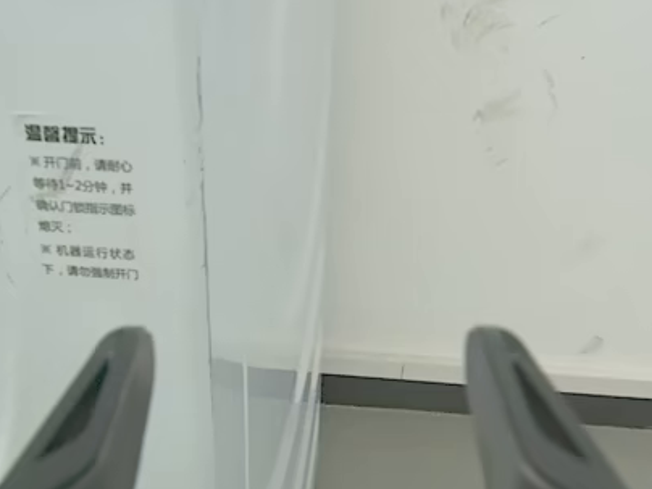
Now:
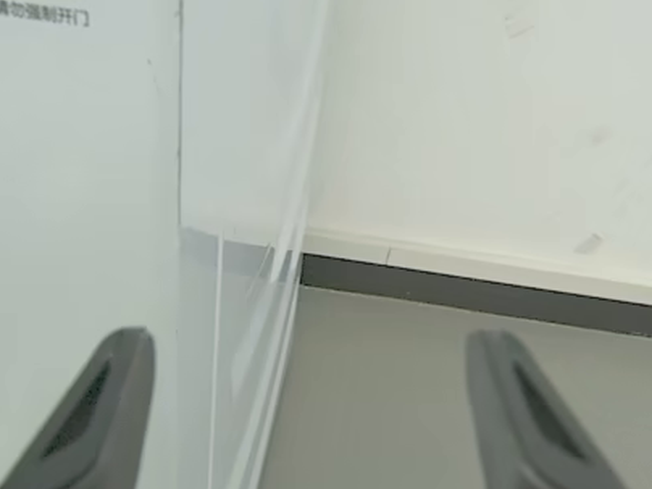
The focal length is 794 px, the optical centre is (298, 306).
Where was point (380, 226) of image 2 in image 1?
[392, 343]
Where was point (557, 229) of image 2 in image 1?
[560, 334]
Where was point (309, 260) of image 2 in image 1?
[328, 380]
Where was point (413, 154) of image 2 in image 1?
[417, 275]
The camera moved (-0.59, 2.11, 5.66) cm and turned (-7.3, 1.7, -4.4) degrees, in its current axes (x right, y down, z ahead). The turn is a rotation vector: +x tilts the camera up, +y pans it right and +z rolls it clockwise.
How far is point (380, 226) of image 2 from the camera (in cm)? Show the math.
Match in image 1: (392, 343)
Lens distortion: small
Without the rotation = (392, 343) rotated by (7.3, -1.7, 4.4) degrees = (369, 248)
Parallax in y = 248 − 226 = 22 px
Pixels from centre = 248 − 306 = -58 px
Depth = (focal length × move down − pixels from centre × move ahead) / parallax = (794 × 2.11 − (-58) × 5.66) / 22 = (1675.34 − (-328.28)) / 22 = 2003.62 / 22 = 91.1 cm
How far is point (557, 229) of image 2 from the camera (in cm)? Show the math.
Match in image 1: (560, 334)
Lens distortion: small
Without the rotation = (560, 334) rotated by (7.3, -1.7, 4.4) degrees = (536, 252)
Parallax in y = 252 − 229 = 23 px
Pixels from centre = 252 − 306 = -54 px
Depth = (focal length × move down − pixels from centre × move ahead) / parallax = (794 × 2.11 − (-54) × 5.66) / 23 = (1675.34 − (-305.64)) / 23 = 1980.98 / 23 = 86.1 cm
